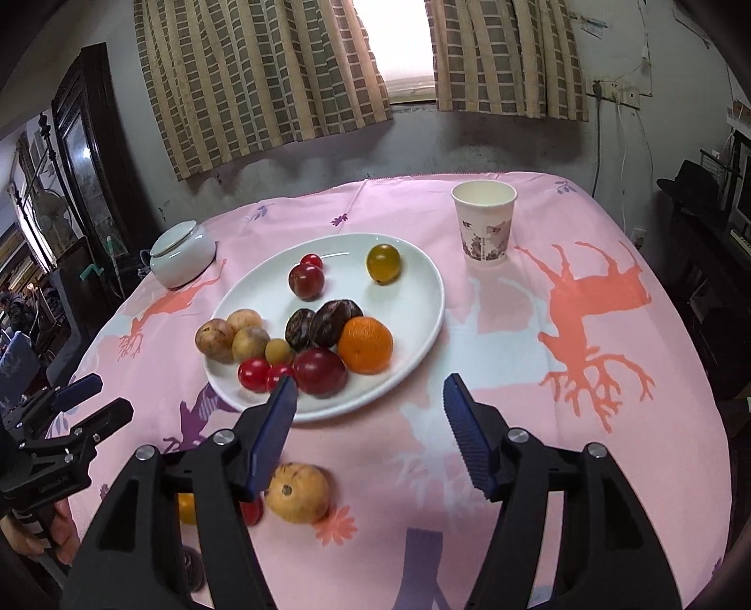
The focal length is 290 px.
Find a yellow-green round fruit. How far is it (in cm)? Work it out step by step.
Pixel: (384, 263)
Edges: (379, 244), (389, 284)
Apparent size = √((389 − 379)² + (284 − 244)²) = 41 px
True size ≈ 4.6 cm
Distance from the camera = focal length × true size ÷ apparent size = 290 × 4.6 ÷ 41 = 32.5 cm
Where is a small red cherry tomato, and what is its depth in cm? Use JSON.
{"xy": [311, 260], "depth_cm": 34.6}
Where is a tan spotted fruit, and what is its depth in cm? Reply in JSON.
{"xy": [297, 491], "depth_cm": 15.5}
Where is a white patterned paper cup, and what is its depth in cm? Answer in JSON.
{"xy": [484, 223], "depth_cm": 26.9}
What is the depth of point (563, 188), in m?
0.39
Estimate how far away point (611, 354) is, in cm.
18.1
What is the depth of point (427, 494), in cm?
16.2
